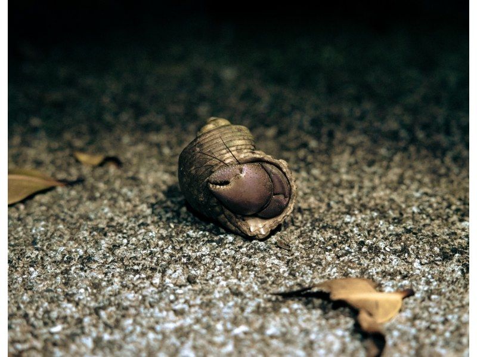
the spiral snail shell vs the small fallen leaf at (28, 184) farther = the small fallen leaf
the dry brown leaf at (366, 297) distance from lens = 0.253 m
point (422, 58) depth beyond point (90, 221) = 0.117 m
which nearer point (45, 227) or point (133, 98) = point (45, 227)
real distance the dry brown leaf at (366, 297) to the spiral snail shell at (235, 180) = 0.061 m
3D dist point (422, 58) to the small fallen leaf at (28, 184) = 0.227 m
